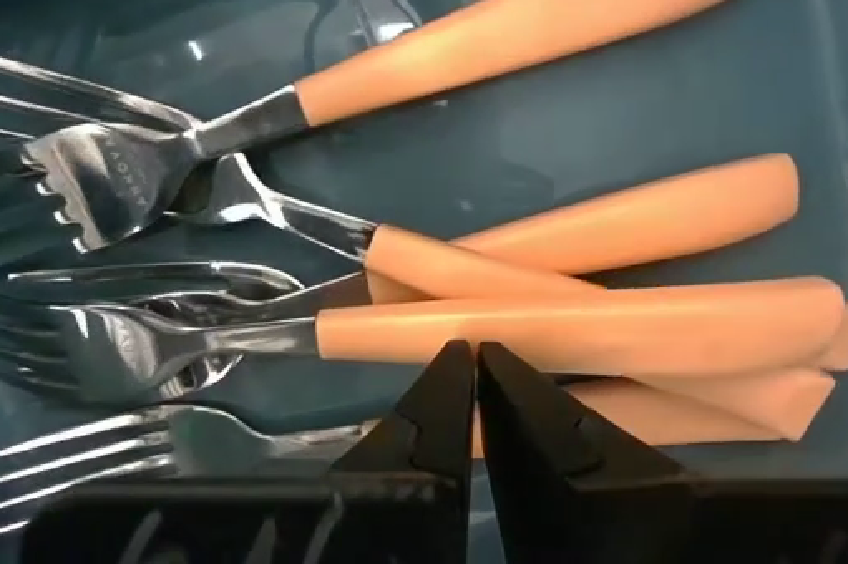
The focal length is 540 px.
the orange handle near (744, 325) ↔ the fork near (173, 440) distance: 13 centimeters.
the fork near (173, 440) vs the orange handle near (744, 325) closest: The orange handle.
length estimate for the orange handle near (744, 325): 11 centimeters.
